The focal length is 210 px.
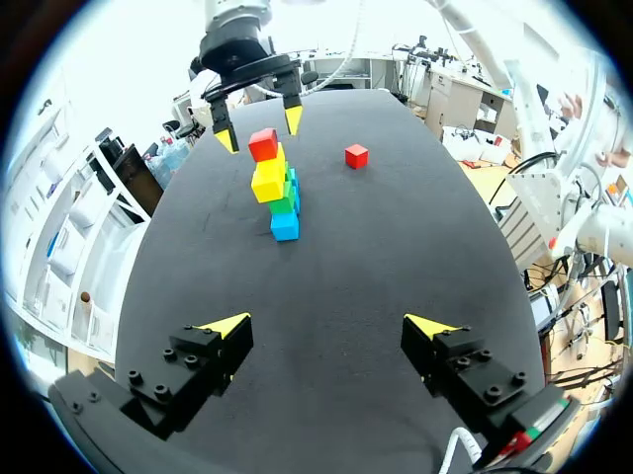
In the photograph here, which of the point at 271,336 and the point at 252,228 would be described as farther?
the point at 252,228

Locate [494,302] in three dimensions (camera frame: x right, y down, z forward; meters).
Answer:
(0.225, 0.082, 0.203)

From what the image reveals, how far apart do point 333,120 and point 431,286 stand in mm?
468

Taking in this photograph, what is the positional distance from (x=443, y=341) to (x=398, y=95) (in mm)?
2885

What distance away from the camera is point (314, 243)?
0.913 ft

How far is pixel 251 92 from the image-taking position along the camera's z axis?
2057 millimetres

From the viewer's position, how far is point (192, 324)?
221 mm

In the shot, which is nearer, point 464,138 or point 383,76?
point 464,138

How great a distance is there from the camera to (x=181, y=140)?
5.177ft

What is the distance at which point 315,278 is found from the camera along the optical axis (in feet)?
0.819

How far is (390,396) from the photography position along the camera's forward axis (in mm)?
166

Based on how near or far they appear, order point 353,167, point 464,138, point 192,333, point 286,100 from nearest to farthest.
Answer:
1. point 192,333
2. point 286,100
3. point 353,167
4. point 464,138

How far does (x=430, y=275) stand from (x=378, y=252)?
0.247 ft

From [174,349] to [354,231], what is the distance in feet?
0.826

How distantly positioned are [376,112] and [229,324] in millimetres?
629

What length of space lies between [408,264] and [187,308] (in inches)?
12.09

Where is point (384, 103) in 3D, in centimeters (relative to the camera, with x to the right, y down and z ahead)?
(19.1, -45.7, 55.7)

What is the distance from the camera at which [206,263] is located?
27.3 cm

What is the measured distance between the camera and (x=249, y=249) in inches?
11.03

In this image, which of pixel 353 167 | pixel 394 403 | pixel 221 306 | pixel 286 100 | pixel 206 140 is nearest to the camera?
pixel 394 403

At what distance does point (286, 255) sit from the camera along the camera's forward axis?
271 mm

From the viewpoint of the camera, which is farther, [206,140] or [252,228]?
[206,140]

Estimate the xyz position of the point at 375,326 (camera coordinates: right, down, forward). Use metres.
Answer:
(0.054, 0.093, 0.212)
